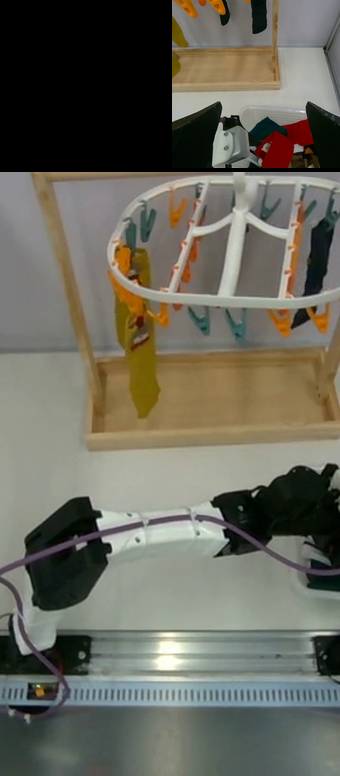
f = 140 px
Question: Let me know the depth of the basket at pixel (270, 111).
Answer: 18.3 in.

Question: Please determine how far apart the point at (192, 55) and the basket at pixel (270, 111) are.
Answer: 21.7 in.

Question: What depth would a depth sensor at the camera report for the point at (255, 80)?
Answer: 25.6 in.

Question: From where this photo was taken, how far away is the point at (250, 82)?
Answer: 23.3 in.

Question: What's the depth of the point at (313, 91) in this frame?
Answer: 23.4 in.

Question: Checking: how far is the point at (313, 91) from the point at (208, 50)?
Answer: 22.2 in.

Question: How far does the point at (208, 50) lie from the point of view of this shot?
Answer: 29.1 in.

Question: The point at (222, 151) and the point at (210, 62): which one is nearer to the camera?
Answer: The point at (222, 151).

